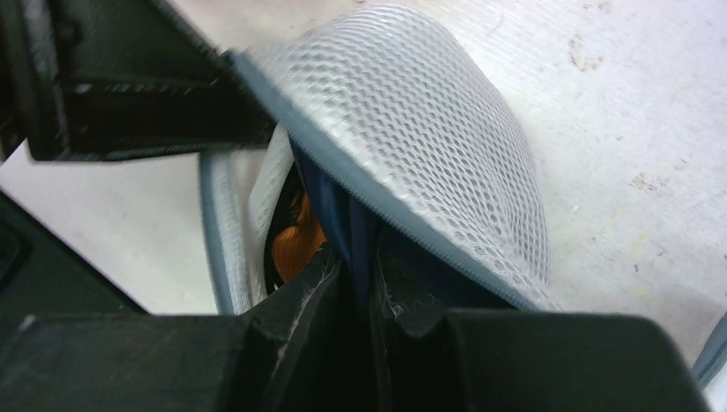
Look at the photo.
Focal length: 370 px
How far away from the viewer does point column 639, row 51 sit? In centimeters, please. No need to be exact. 23 cm
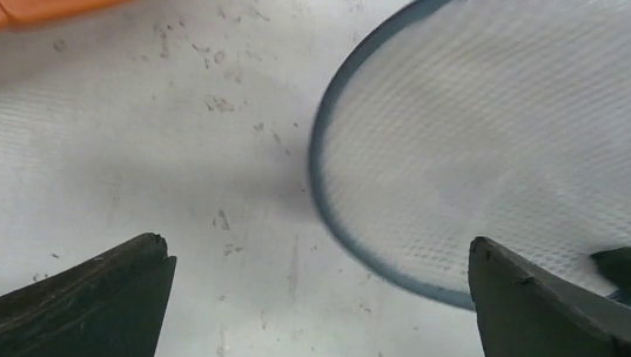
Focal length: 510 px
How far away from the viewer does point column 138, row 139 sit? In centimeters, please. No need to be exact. 32 cm
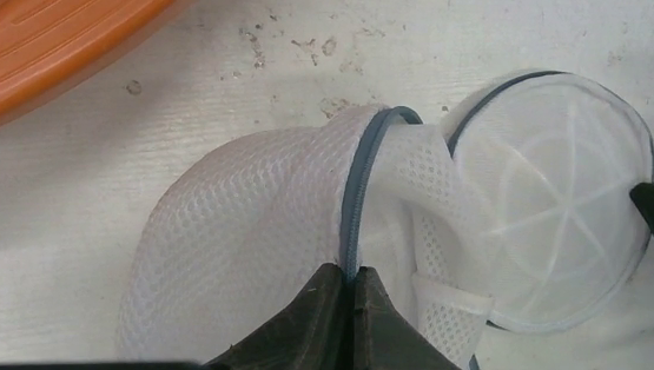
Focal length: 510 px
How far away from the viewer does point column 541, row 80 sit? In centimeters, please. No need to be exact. 31 cm
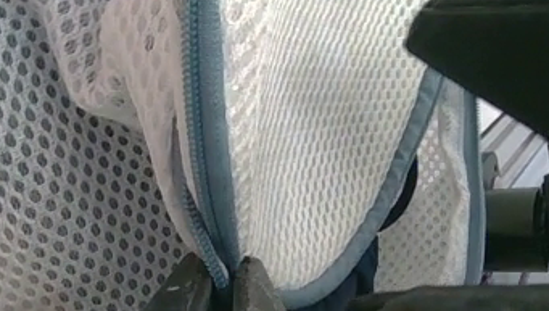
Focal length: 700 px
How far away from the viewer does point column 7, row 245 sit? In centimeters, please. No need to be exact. 17 cm
